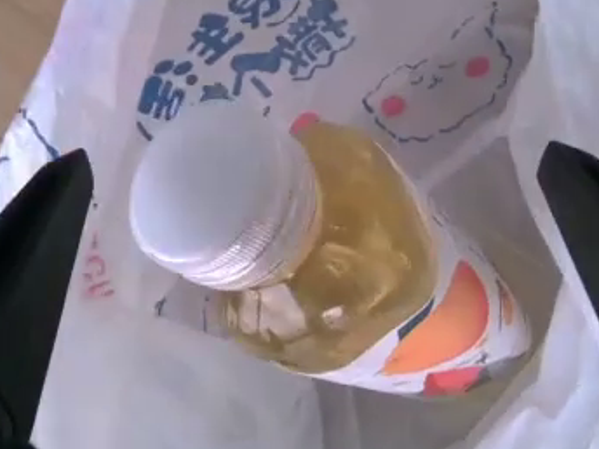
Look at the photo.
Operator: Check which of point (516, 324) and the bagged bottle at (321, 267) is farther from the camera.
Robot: point (516, 324)
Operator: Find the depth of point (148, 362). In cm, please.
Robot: 25.0
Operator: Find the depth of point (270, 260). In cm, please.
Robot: 11.2
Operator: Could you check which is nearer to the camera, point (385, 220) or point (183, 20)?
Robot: point (385, 220)
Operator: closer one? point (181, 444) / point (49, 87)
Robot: point (49, 87)
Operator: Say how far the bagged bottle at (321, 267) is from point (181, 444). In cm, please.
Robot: 16.4
